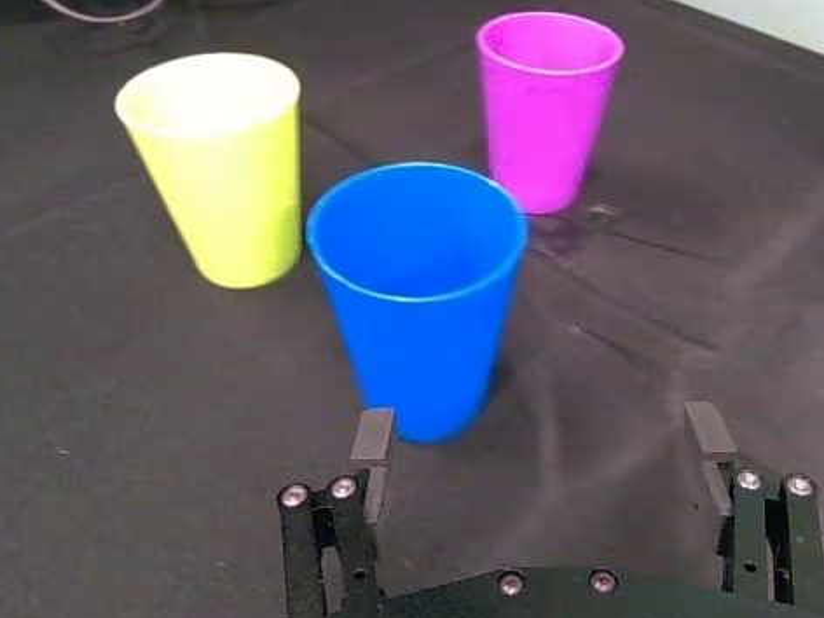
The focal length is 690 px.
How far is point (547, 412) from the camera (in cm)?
25.3
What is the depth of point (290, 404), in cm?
24.9
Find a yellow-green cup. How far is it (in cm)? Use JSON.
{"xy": [231, 95], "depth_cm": 28.0}
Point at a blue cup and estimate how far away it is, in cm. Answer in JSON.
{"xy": [416, 243], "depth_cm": 24.7}
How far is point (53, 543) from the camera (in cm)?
20.6
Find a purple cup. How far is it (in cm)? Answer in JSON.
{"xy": [533, 86], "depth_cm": 28.7}
